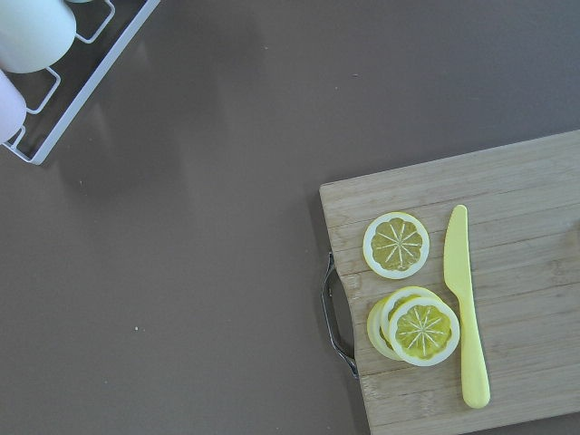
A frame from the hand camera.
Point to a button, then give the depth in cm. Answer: I can't find the button in this picture.
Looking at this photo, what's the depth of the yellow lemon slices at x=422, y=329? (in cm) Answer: 35.4 centimeters.
